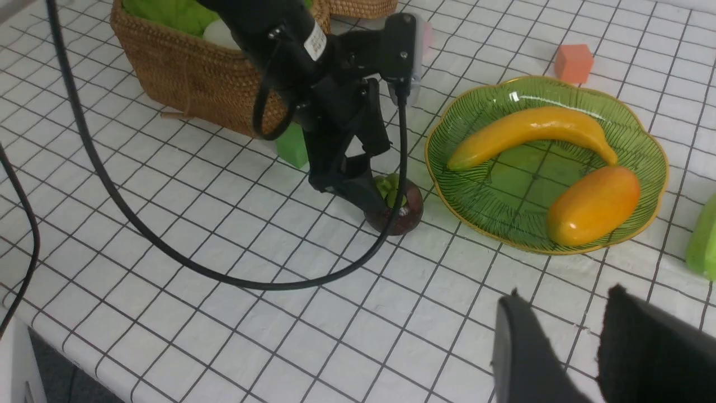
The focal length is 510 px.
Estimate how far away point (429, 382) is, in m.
0.461
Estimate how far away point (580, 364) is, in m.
0.461
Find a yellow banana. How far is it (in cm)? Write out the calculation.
Position in the image: (548, 122)
Edge pixels: (464, 139), (604, 134)
Size in pixels = sqrt((604 - 464)^2 + (139 - 134)^2) = 140 px
Physical size: about 15.8 cm
Depth = focal length * physical size / size in pixels = 510 * 15.8 / 140 = 57.6 cm
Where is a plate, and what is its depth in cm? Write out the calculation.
Position in the image: (500, 195)
Edge pixels: (430, 134), (660, 198)
Size in pixels = sqrt((660 - 430)^2 + (198 - 134)^2) = 239 px
Physical size: about 25.0 cm
Depth = focal length * physical size / size in pixels = 510 * 25.0 / 239 = 53.3 cm
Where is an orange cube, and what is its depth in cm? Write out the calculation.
Position in the image: (575, 60)
Edge pixels: (556, 59), (592, 66)
Size in pixels = sqrt((592 - 556)^2 + (66 - 59)^2) = 37 px
Physical size: about 4.6 cm
Depth = focal length * physical size / size in pixels = 510 * 4.6 / 37 = 63.4 cm
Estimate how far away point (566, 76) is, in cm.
66.4
